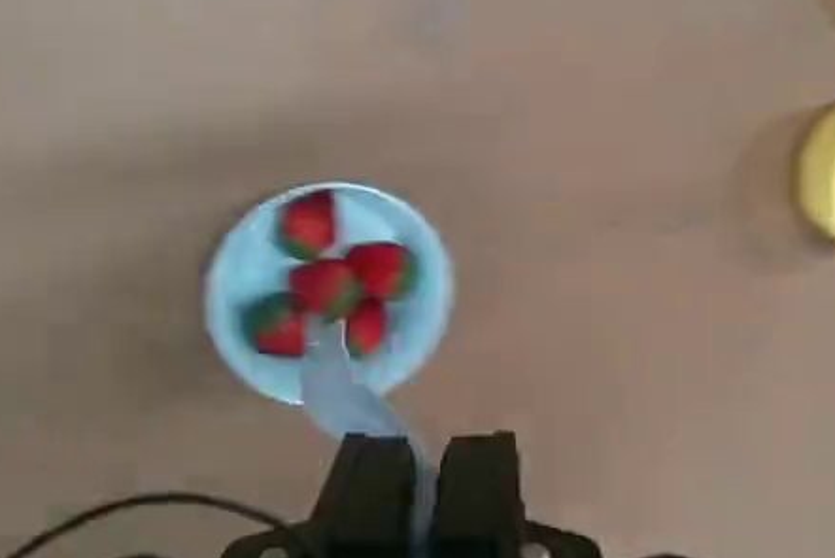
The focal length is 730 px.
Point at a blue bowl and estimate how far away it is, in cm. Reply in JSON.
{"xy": [250, 269], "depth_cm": 38.1}
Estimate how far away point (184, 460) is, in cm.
41.2
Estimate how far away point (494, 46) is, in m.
0.412
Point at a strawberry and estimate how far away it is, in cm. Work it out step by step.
Position in the image: (384, 265)
Endpoints: (354, 271), (416, 271)
Size in the image = 416 - 354 = 62 px
True size ≈ 3.3 cm
Depth = focal length · true size / size in the image = 730 · 3.3 / 62 = 38.9 cm
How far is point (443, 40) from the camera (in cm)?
40.1
